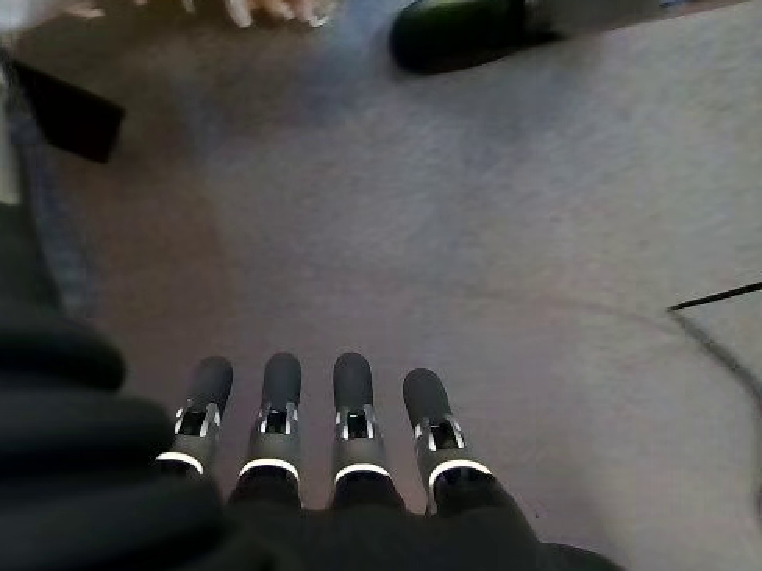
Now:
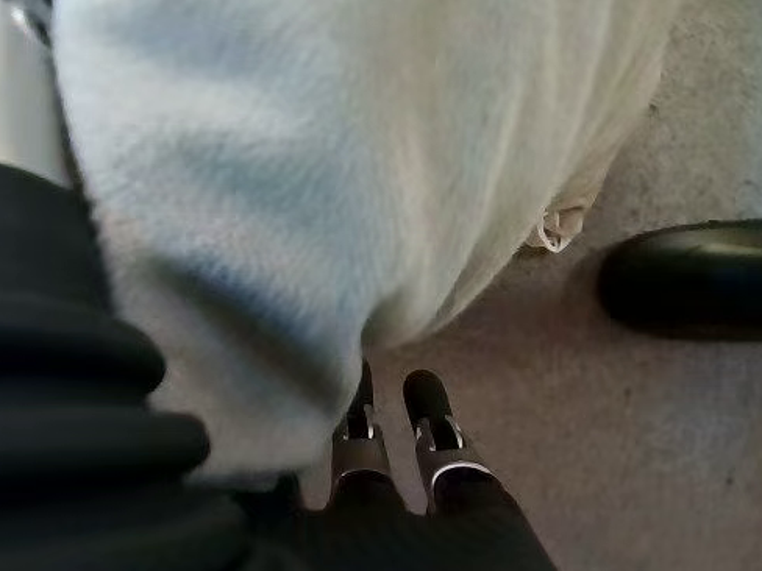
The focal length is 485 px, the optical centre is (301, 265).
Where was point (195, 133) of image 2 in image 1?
out of view
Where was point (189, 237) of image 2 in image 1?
out of view
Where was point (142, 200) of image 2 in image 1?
out of view
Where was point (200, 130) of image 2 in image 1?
out of view
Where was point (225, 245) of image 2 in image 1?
out of view
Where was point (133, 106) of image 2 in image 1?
out of view
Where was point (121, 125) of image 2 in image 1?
out of view
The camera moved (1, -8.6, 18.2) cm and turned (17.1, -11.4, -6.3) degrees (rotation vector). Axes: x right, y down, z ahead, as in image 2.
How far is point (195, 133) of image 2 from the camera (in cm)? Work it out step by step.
Same point in image 1: out of view, so can't triangulate
Estimated depth ≈ 7.8 cm
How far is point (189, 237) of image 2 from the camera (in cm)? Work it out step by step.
Same point in image 1: out of view, so can't triangulate
Estimated depth ≈ 7.7 cm
